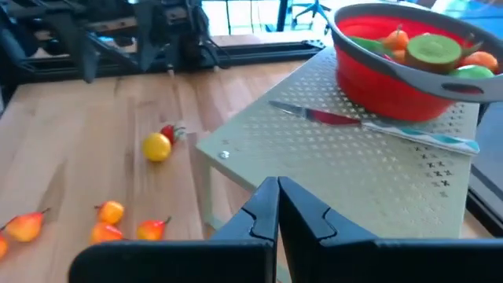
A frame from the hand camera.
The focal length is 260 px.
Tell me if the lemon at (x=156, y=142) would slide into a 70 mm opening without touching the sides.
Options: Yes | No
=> Yes
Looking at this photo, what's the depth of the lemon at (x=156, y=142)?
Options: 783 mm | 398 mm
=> 398 mm
